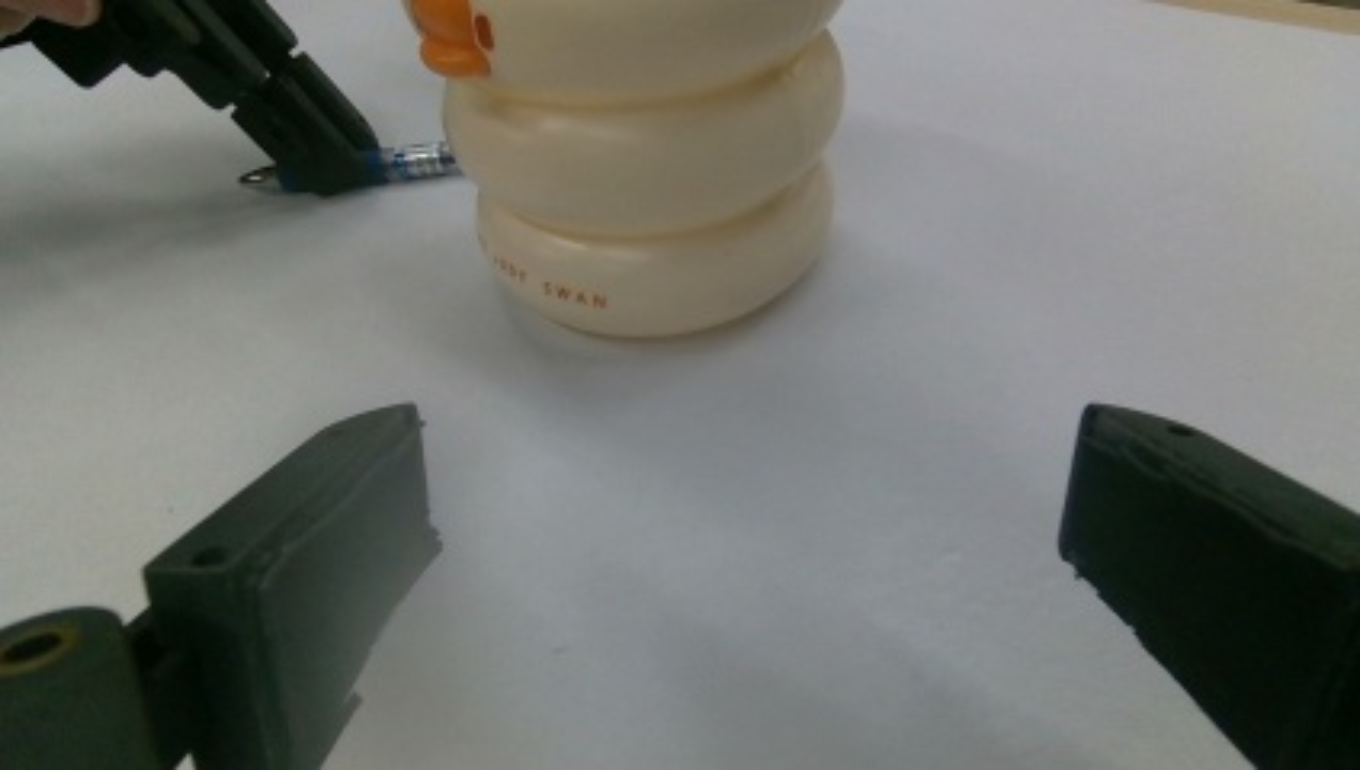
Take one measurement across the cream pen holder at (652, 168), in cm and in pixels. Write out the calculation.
Physical size ≈ 9.2 cm
Edge pixels: (463, 170), (825, 170)
Size in pixels = 825 - 463 = 362 px
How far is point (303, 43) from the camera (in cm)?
37.1
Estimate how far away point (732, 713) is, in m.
0.12
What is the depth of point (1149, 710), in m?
0.12
